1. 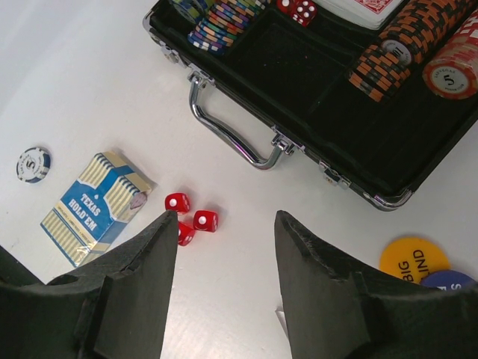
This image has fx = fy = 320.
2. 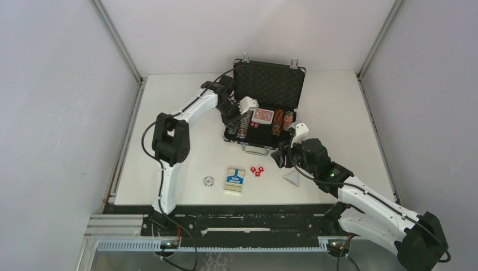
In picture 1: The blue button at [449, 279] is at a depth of 235mm.
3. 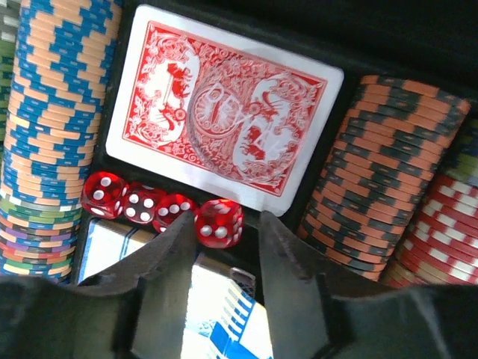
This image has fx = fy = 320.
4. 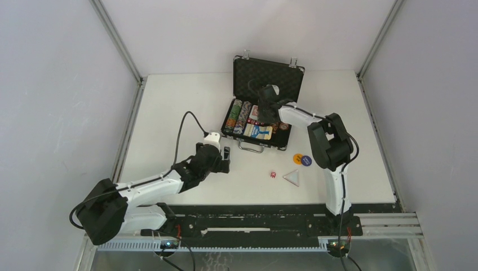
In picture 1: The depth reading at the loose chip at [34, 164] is 350mm.
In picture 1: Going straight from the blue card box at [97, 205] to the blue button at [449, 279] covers 298mm.
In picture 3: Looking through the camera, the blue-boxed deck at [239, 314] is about 151mm away.
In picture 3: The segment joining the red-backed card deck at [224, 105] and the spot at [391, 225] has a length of 81mm.
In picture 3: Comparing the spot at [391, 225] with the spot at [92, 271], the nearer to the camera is the spot at [391, 225].
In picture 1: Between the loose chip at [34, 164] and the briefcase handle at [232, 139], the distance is 229mm.
